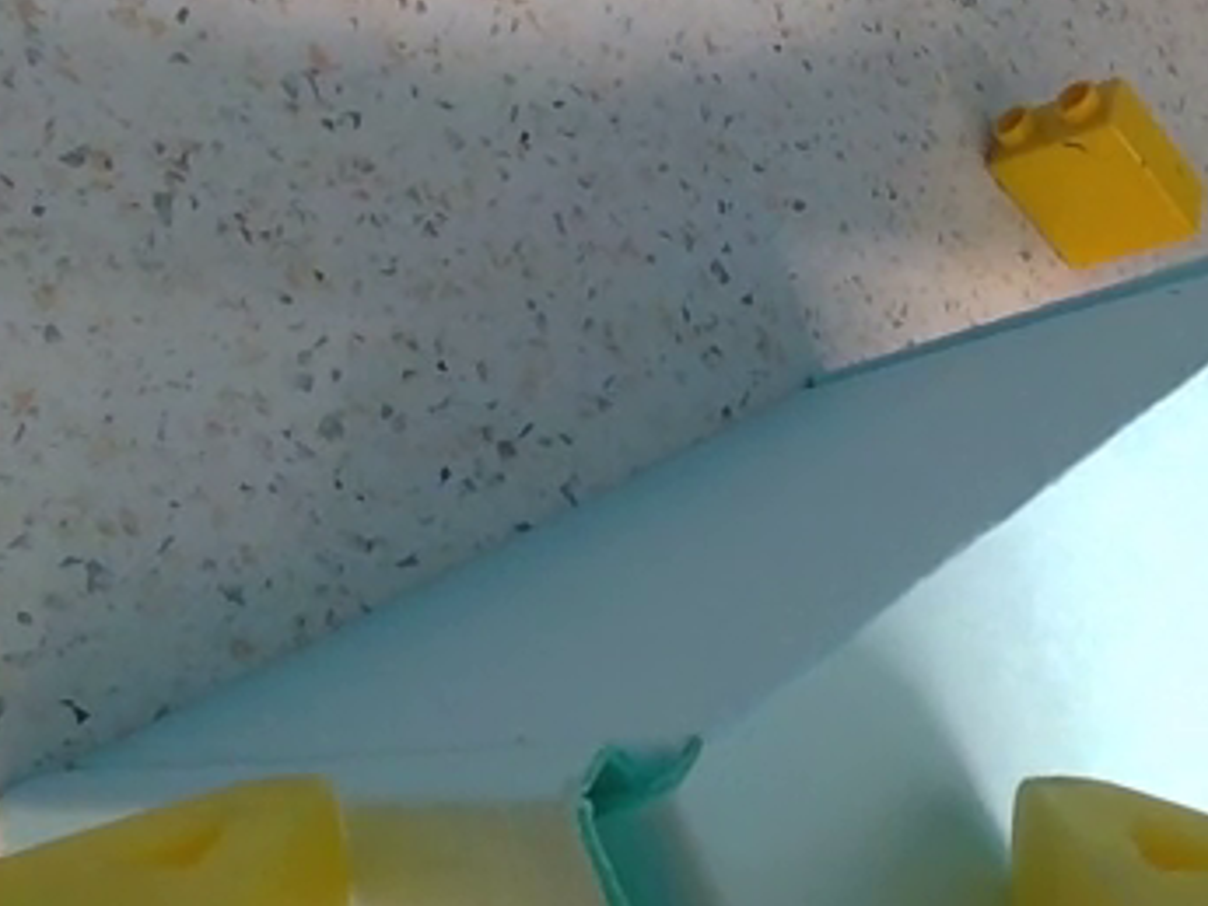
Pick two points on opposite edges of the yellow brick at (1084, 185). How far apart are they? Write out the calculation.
Real size ≈ 3.4 cm
Endpoints: (1035, 223), (1160, 127)
Size in the image = √((1160 - 1035)² + (223 - 127)²) = 158 px
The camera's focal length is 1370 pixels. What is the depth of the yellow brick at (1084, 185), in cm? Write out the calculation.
Distance from the camera = focal length · real size / size in the image = 1370 · 3.4 / 158 = 29.5 cm
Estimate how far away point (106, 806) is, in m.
0.129
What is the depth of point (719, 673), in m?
0.097
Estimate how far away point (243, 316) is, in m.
0.178
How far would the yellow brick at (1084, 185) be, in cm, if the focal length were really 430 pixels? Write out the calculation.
Distance from the camera = focal length · real size / size in the image = 430 · 3.4 / 158 = 9.3 cm
